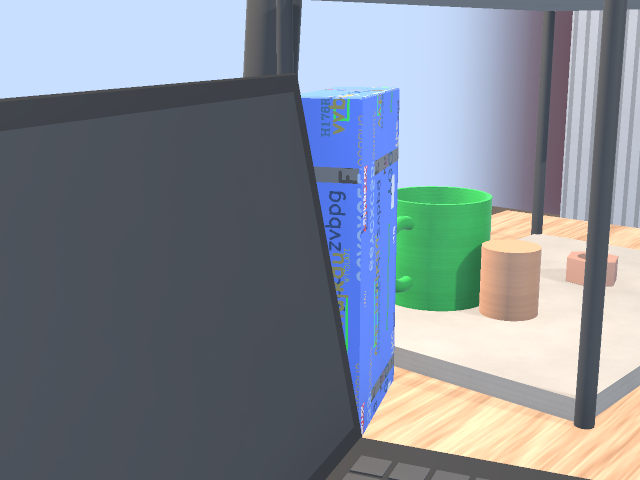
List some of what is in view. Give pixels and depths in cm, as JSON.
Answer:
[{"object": "mug", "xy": [440, 246], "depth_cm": 63.8}]

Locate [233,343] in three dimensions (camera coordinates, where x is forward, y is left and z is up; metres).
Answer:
(0.342, 0.034, -0.041)

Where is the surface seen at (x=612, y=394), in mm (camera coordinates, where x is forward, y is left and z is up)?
(515, -173, -91)

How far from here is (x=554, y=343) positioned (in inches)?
22.88

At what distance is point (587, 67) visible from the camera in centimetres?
119.9

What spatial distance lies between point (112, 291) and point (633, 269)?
59.8cm

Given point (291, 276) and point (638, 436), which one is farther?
point (638, 436)

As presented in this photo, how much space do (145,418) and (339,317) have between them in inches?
6.66

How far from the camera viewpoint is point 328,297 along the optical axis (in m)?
0.43

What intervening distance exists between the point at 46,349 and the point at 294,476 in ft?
0.53

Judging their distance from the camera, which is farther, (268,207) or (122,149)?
(268,207)

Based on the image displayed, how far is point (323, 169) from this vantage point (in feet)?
1.44

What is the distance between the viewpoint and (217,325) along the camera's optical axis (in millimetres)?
332

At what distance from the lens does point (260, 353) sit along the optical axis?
0.36 metres

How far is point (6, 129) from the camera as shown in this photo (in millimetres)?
243

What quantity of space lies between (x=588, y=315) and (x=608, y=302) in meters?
0.21

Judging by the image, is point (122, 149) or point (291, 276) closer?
point (122, 149)

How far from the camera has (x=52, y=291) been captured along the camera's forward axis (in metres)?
0.25
